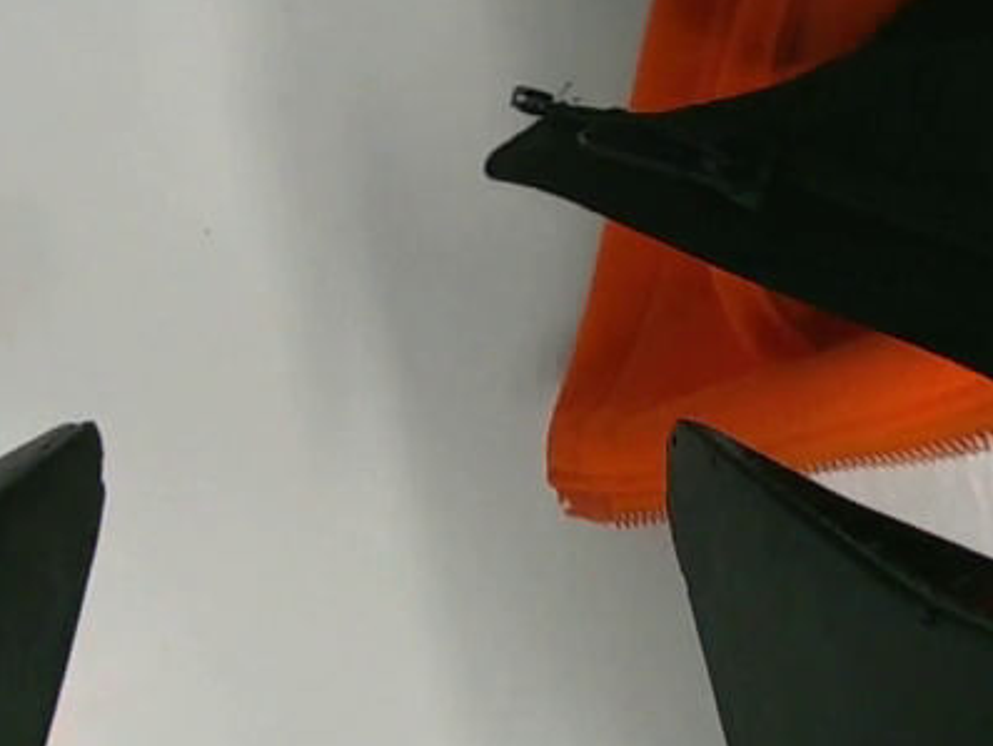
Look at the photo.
What lateral correction lines the TCP up with the large black garment located at (x=971, y=255)? (Unit: centimetres)
Answer:
10.8 centimeters to the right
Along the approach axis only, how far from the fingertips to the large black garment located at (x=971, y=255)? (Unit: centimetres)
Answer:
about 4.3 centimeters
